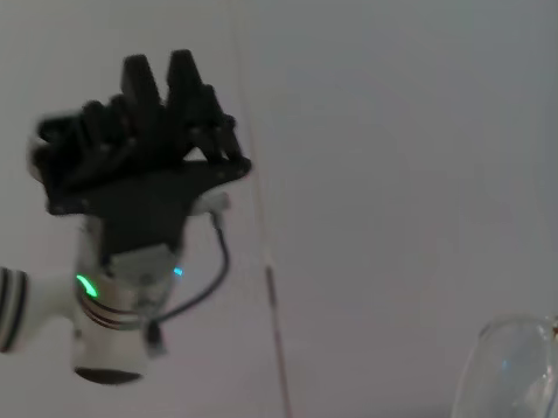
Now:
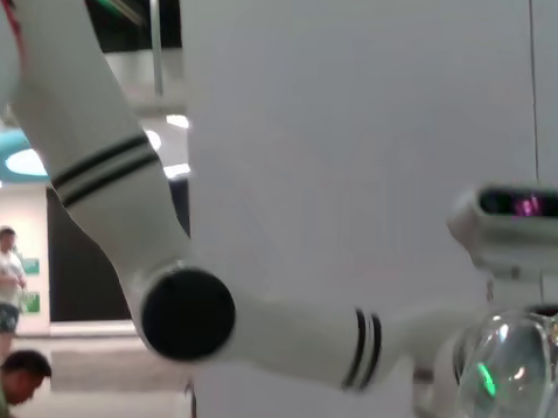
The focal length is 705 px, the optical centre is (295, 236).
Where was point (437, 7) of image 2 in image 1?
out of view
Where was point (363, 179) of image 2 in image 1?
[69, 85]
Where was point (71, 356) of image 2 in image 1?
out of view
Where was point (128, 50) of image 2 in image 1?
out of view
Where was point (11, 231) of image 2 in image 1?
out of view
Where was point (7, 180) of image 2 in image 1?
out of view
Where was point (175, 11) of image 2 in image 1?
out of view
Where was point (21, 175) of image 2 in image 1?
out of view
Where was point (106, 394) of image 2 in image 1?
out of view
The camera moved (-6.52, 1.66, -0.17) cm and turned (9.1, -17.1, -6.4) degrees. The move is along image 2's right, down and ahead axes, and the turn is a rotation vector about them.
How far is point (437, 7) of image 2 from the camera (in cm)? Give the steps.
Match in image 1: out of view, so can't triangulate
Estimated depth ≈ 73.4 cm
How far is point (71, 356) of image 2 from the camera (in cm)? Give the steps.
Match in image 1: out of view, so can't triangulate
Estimated depth ≈ 470.4 cm
